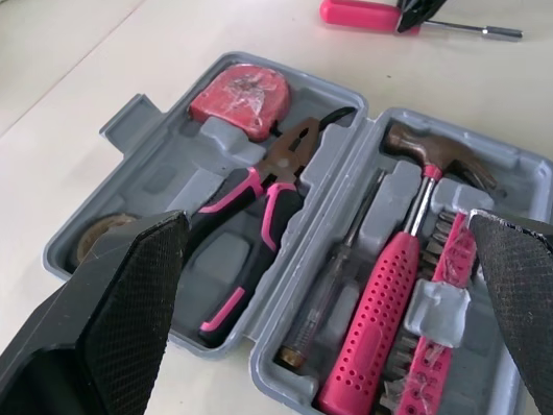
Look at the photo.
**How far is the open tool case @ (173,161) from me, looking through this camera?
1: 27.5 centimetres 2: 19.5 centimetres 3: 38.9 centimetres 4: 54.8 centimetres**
1

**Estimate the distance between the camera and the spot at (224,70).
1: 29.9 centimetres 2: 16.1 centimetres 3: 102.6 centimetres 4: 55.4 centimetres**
1

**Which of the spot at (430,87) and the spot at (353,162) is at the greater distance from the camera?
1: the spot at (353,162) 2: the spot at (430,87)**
2

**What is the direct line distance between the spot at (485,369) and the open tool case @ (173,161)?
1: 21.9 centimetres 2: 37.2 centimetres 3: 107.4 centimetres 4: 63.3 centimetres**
1

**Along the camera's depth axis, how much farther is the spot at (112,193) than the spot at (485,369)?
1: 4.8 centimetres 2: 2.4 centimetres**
1

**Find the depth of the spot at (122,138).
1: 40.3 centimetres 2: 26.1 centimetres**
2

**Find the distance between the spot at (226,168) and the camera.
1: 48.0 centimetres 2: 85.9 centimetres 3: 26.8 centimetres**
3

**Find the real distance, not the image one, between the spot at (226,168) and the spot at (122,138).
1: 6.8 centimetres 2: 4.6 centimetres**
1

